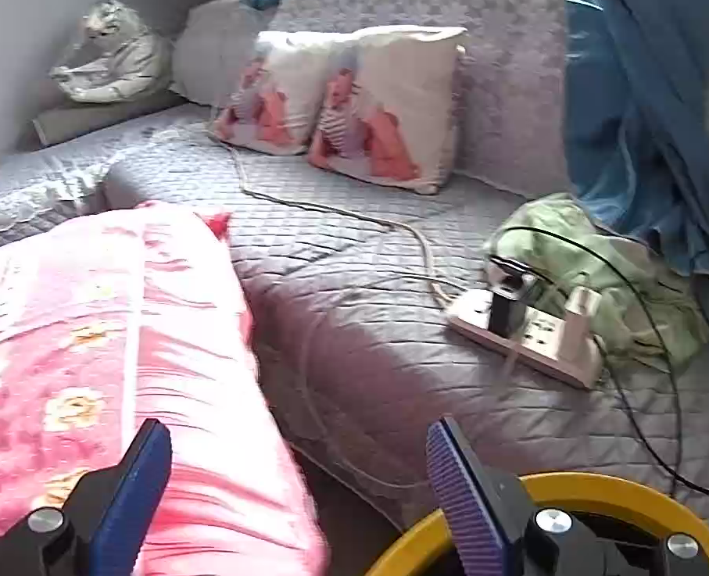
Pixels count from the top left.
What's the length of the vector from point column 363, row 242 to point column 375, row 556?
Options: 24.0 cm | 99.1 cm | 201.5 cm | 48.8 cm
48.8 cm

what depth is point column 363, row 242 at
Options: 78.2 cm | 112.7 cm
78.2 cm

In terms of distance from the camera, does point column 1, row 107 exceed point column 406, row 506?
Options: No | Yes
Yes

